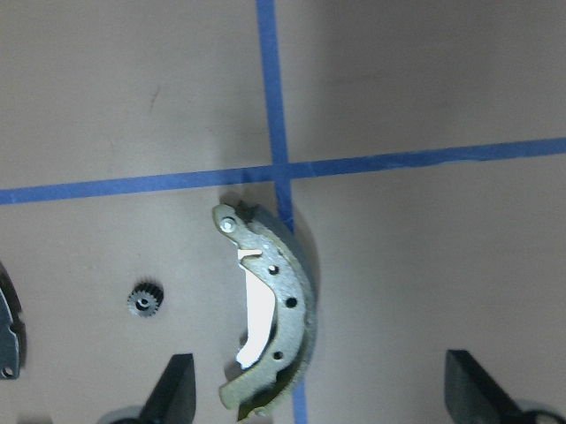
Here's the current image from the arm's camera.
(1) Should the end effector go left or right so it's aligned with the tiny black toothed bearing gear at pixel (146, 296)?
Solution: left
